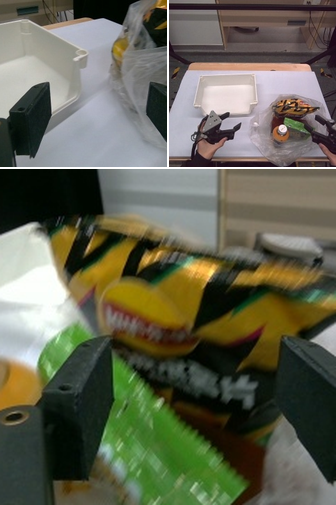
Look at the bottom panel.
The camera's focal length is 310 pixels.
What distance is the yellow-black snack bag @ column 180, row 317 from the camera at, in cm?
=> 16.1 cm.
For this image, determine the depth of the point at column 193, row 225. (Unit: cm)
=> 162.4 cm.
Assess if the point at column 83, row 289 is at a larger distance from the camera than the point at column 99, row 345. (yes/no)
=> Yes.
